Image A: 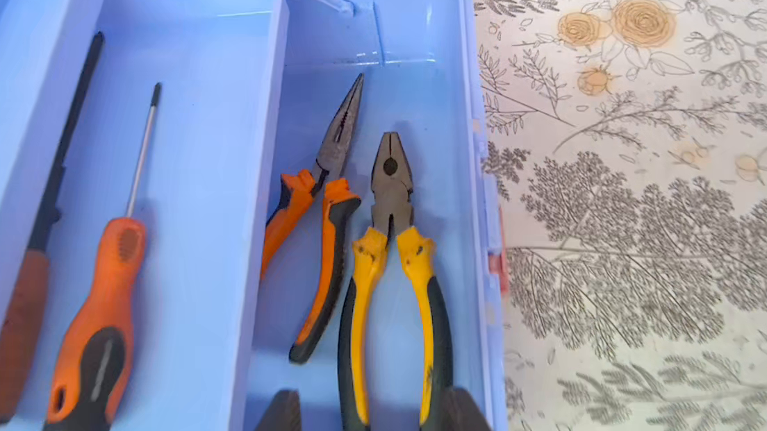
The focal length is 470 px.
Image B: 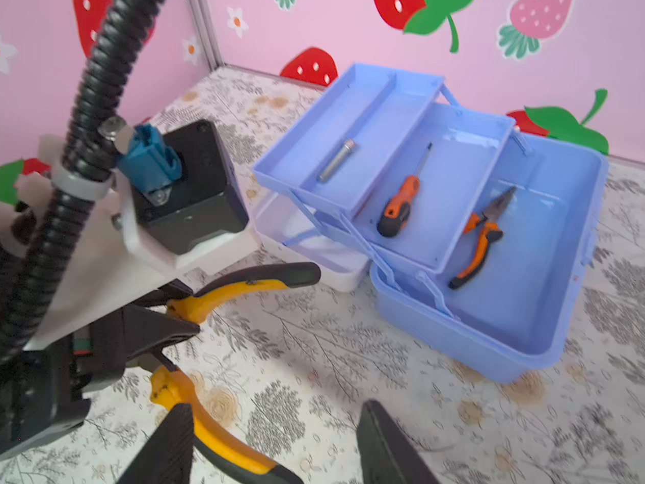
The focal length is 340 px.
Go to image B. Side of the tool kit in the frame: right.
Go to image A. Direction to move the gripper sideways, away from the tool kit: right.
